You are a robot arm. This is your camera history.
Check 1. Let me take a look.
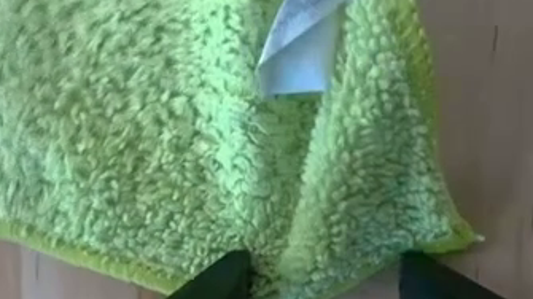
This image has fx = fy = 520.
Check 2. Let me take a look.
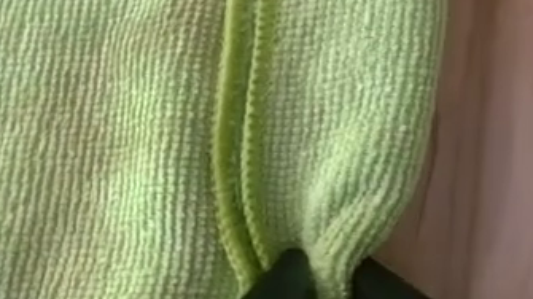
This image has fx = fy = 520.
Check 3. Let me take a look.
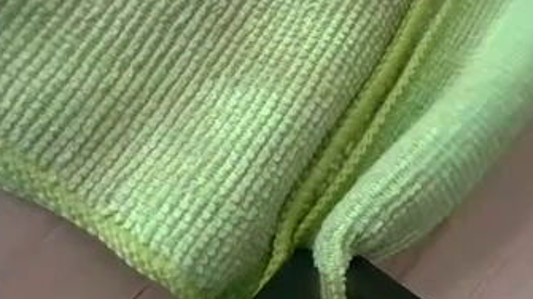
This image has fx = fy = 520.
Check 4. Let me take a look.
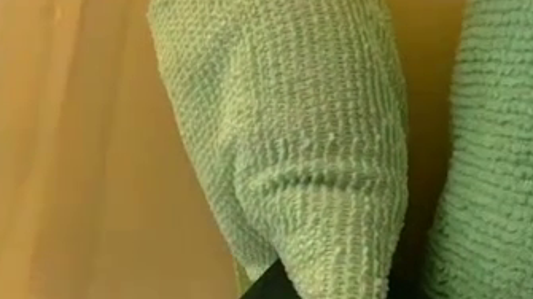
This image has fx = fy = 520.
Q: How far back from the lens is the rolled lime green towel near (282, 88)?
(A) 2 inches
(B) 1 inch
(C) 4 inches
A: C
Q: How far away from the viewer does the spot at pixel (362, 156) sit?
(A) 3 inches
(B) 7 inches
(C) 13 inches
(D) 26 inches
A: A
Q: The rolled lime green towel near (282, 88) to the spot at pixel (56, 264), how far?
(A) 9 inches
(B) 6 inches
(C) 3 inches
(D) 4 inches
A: C
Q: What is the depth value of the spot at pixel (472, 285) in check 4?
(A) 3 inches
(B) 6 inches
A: A
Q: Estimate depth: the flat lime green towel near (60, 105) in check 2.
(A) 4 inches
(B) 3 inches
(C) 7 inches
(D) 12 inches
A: A
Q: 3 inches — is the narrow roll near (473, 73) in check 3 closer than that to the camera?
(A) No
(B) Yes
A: A
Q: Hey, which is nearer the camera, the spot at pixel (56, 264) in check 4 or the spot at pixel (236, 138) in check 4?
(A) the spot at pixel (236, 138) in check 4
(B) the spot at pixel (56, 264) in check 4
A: A
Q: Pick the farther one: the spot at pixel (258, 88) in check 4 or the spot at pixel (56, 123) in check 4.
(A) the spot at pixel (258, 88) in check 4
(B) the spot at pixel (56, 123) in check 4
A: B
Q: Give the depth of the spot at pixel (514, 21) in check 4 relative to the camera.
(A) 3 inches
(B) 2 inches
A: A
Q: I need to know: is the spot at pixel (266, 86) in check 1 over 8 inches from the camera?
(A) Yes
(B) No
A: B
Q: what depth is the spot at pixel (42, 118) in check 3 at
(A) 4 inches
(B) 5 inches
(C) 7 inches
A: A
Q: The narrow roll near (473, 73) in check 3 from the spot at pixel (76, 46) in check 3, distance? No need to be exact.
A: 3 inches
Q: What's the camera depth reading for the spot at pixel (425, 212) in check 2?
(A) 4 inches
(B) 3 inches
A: A
